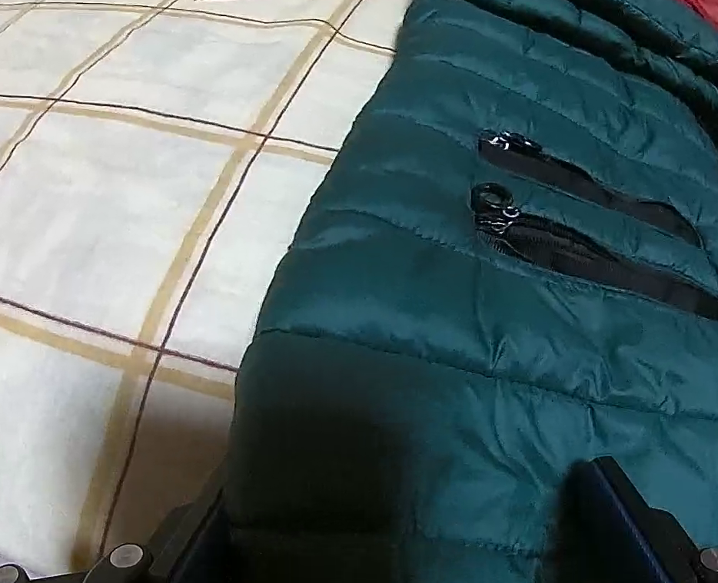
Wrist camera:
- the surface at (157, 292) camera range: 141mm
- the surface at (234, 238) camera range: 157mm
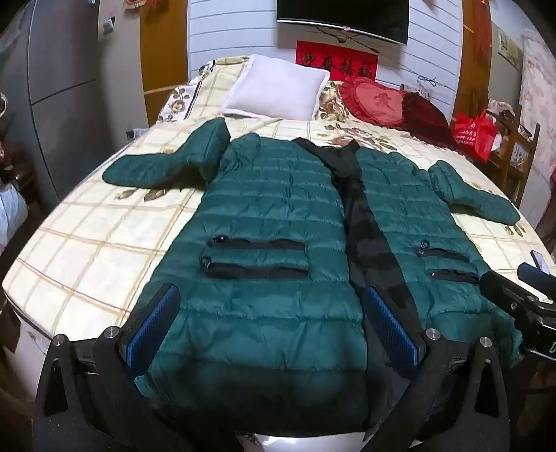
- the surface at (454, 293) camera range: 183mm
- the surface at (92, 165) camera range: 1051mm
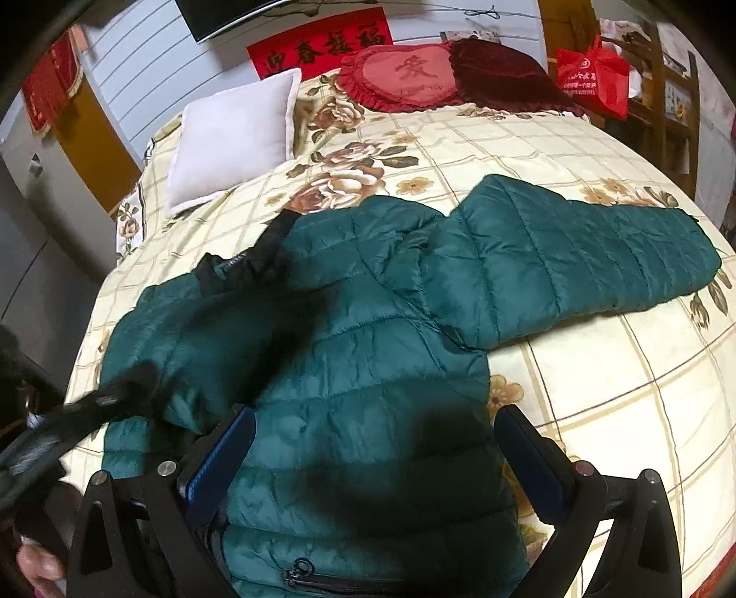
- the surface at (460, 302) camera range: 181mm
- the surface at (531, 243) camera range: 176mm
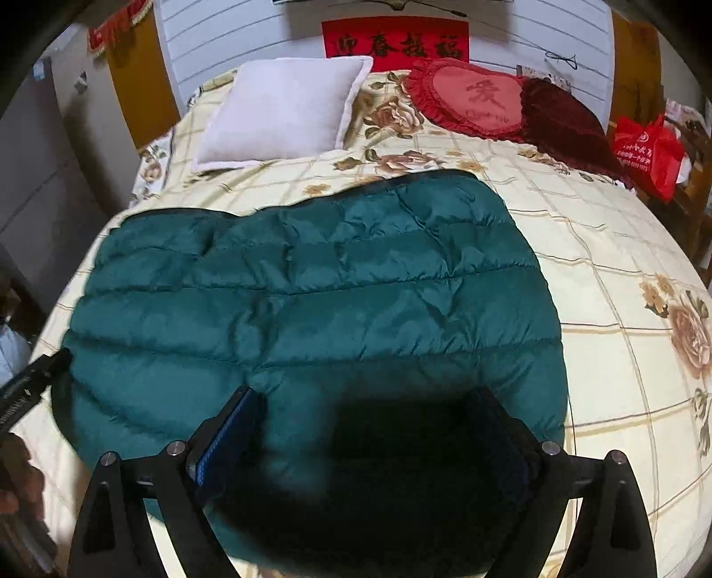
- the surface at (209, 214) camera range: 205mm
- the surface at (225, 371) camera range: 122mm
